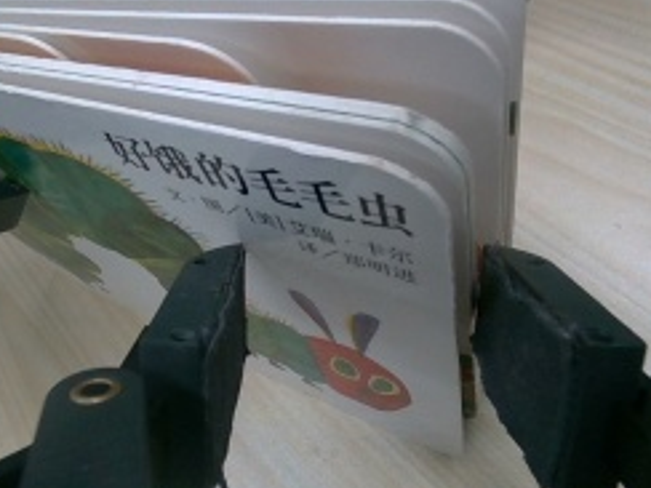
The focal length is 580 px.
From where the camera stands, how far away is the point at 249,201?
0.280 feet

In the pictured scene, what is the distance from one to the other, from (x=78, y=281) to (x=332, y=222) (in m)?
0.188

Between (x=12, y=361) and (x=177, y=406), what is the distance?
19.2 centimetres

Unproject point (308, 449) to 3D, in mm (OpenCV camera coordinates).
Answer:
(-6, 64, 181)

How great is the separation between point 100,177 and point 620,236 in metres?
0.163

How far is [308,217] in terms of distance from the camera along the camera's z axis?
0.081 m

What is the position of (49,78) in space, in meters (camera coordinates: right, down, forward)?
(-0.041, -0.025, 0.085)

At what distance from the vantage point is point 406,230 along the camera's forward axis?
0.240 feet

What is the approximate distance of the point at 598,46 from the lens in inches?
9.15

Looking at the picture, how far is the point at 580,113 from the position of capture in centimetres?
21.9

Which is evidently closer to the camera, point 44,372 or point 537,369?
point 537,369

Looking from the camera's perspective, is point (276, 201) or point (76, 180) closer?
point (276, 201)

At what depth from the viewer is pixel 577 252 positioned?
19.2cm

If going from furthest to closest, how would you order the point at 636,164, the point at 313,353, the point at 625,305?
the point at 636,164 → the point at 625,305 → the point at 313,353

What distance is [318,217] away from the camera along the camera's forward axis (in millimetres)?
80

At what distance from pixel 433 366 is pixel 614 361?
3.9 centimetres

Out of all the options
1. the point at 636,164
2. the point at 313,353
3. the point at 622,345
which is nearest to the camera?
the point at 622,345

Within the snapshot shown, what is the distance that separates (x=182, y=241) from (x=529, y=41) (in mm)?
189

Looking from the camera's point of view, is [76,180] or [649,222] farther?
[649,222]

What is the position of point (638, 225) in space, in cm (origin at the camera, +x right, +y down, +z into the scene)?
(10.2, -0.6, 19.2)

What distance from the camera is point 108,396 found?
0.204 feet

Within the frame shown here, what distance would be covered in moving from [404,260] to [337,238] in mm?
10

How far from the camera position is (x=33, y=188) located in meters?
0.146
